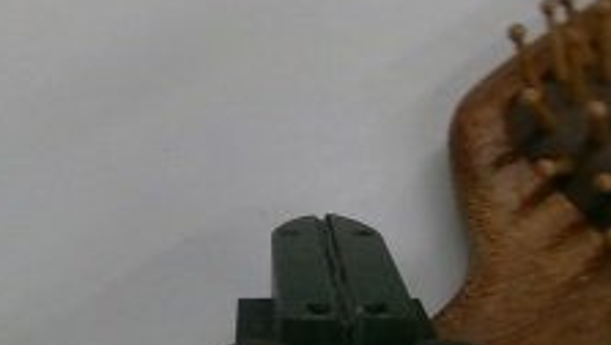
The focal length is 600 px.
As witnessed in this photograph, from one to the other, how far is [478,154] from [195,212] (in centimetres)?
6.0

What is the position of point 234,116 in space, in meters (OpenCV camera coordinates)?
(-0.017, -0.013, 0.143)

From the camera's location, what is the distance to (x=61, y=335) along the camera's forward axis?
117 millimetres

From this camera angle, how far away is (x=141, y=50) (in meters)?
0.15

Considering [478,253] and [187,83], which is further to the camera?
[187,83]

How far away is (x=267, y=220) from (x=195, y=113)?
0.03m

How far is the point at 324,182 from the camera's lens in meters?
0.14

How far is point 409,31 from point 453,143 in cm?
5.2

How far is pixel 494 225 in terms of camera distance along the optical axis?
101mm

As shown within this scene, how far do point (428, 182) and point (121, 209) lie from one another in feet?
0.23

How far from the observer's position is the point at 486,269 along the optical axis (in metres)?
0.10

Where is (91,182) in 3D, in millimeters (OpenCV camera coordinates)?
(-49, 2, 134)

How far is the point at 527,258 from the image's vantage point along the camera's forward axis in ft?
0.32

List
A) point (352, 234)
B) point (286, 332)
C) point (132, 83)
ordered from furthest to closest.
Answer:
point (132, 83) > point (352, 234) > point (286, 332)

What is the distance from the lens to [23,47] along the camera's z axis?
15.2 cm

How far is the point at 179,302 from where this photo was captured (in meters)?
0.12

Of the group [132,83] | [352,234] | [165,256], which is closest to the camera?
[352,234]

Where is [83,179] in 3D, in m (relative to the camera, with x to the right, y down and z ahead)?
(-0.051, 0.002, 0.134)

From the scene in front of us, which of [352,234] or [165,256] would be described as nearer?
[352,234]

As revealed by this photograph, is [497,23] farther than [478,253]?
Yes

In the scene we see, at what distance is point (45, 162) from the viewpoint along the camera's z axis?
13.6cm
